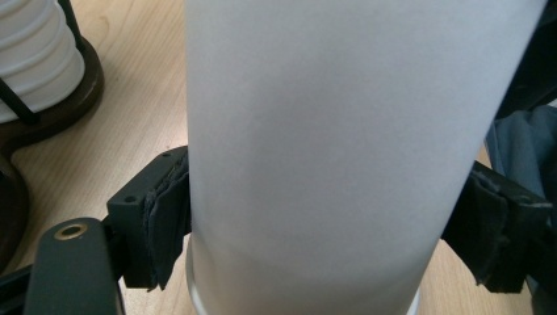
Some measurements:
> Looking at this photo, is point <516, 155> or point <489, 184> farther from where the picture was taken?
Point <516, 155> is the farther one.
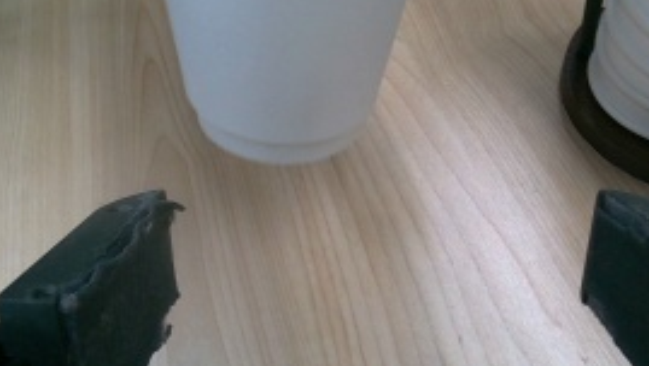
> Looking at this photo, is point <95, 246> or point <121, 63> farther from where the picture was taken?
Point <121, 63> is the farther one.
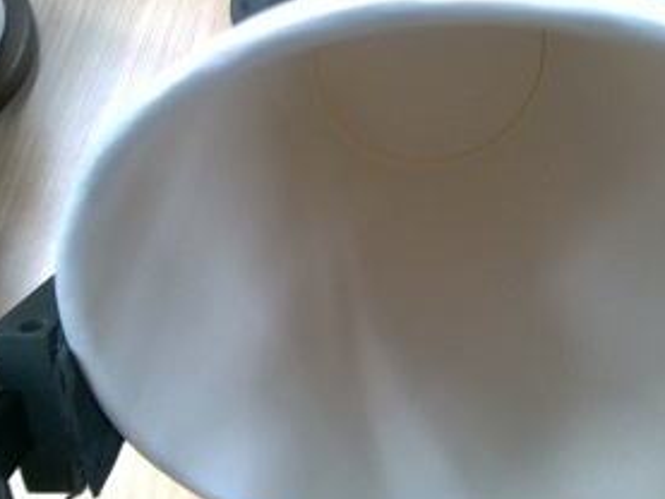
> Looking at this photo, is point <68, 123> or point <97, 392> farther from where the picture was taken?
Point <68, 123> is the farther one.
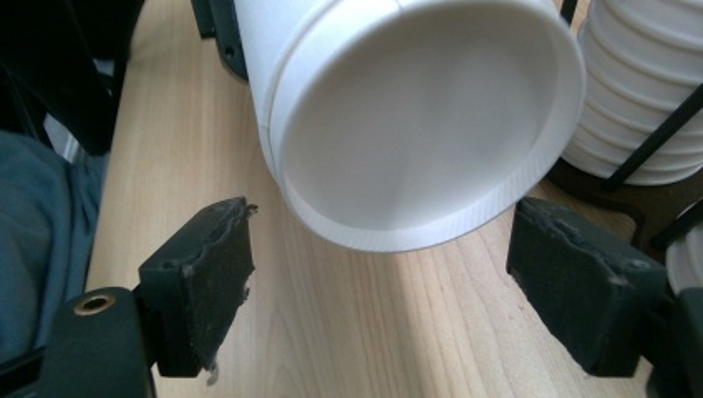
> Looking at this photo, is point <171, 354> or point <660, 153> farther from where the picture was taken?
Point <660, 153> is the farther one.
